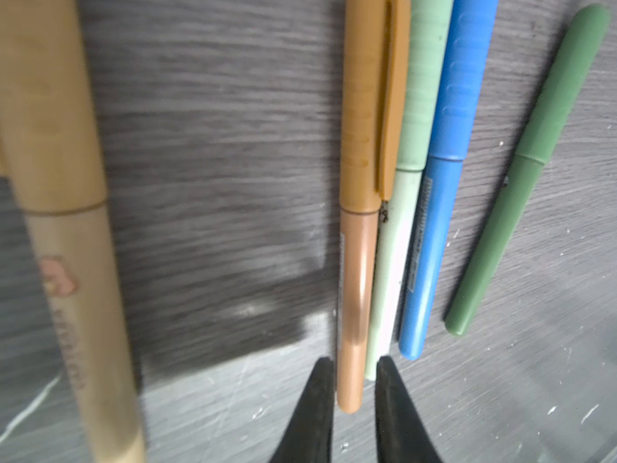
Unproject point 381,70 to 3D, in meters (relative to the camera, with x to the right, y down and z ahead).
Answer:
(0.019, -0.039, 0.070)

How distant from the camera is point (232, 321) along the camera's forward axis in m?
0.10

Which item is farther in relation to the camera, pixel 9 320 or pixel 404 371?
pixel 404 371

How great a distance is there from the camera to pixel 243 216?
0.09 metres

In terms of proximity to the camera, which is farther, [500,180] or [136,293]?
[500,180]

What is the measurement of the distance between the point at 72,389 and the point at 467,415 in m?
0.20

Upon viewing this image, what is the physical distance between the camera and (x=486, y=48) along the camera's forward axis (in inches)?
3.09

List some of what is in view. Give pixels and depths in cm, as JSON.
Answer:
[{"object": "tan pen", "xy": [58, 230], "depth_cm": 6.4}, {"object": "orange-brown pen", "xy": [356, 253], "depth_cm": 8.9}, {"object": "orange-brown cap", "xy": [370, 85], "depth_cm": 7.1}, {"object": "dark green pen", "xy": [506, 212], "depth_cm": 11.3}]

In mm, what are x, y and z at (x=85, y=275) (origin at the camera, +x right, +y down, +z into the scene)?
(-45, 8, 68)

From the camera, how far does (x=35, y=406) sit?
86 millimetres

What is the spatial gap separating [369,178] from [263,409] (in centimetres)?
8.7

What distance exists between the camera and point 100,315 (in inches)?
2.86

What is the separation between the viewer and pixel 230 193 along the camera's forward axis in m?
0.08

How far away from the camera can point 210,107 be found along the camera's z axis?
0.07m

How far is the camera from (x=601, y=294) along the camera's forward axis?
0.20 m

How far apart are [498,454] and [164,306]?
0.27 meters

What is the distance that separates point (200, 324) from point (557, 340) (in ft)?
0.80

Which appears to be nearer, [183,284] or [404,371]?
[183,284]
